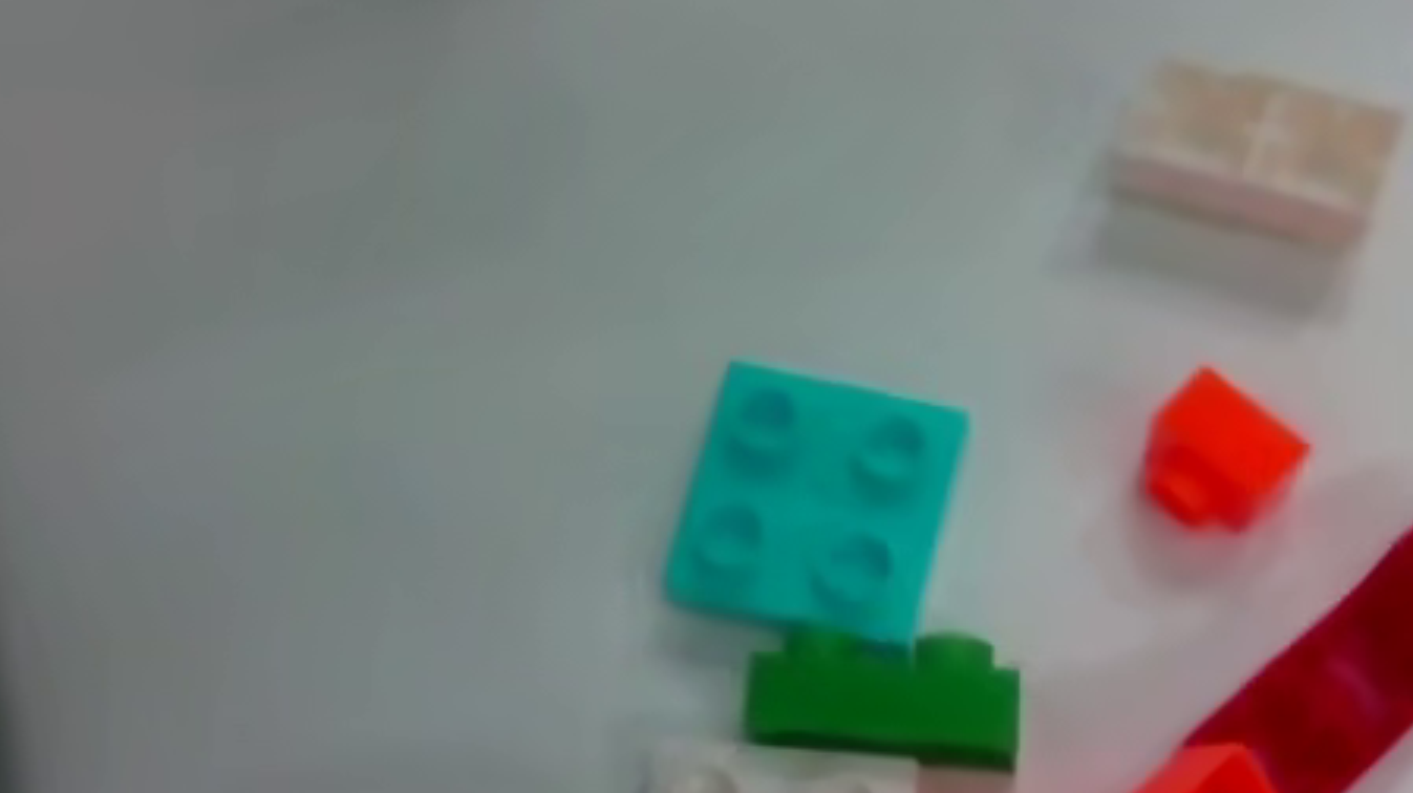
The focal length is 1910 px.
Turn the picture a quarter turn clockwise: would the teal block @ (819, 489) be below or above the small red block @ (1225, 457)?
above

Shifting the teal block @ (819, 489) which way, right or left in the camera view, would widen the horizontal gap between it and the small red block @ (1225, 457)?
left

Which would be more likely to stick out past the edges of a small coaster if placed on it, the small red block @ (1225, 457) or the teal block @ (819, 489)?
the teal block

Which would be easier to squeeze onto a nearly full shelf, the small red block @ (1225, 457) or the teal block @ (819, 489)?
the small red block

